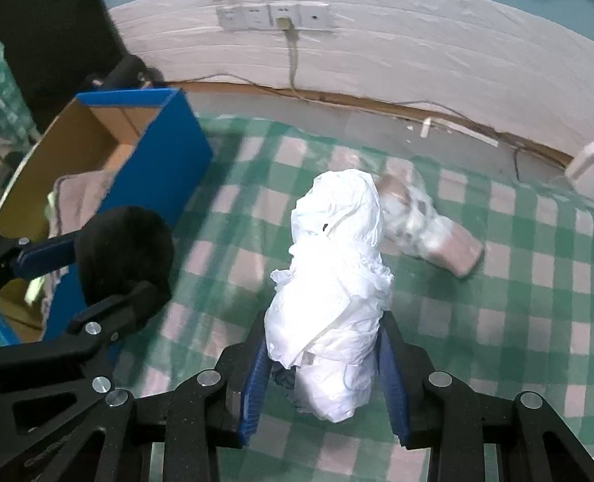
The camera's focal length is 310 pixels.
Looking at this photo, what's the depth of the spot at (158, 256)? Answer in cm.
15 cm
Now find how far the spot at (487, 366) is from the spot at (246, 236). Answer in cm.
27 cm
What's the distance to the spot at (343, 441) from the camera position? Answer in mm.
227 mm
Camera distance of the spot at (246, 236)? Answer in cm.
30 cm
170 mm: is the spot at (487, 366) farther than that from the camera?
yes
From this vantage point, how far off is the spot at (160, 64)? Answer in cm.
99 cm
